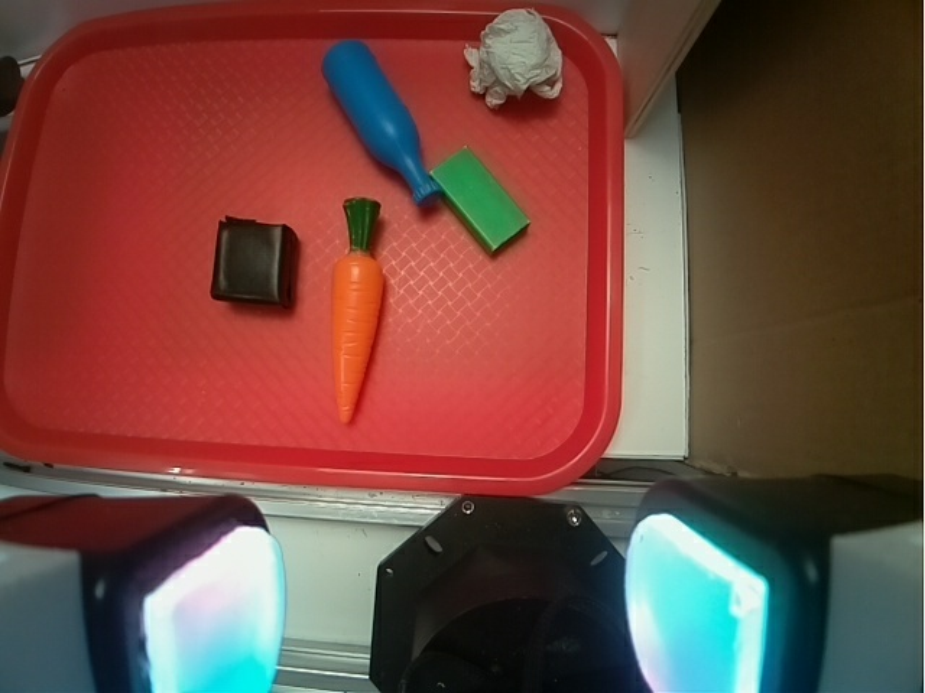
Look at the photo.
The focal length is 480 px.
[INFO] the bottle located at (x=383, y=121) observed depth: 27.7 centimeters
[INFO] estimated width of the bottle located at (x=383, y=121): 3.3 centimeters
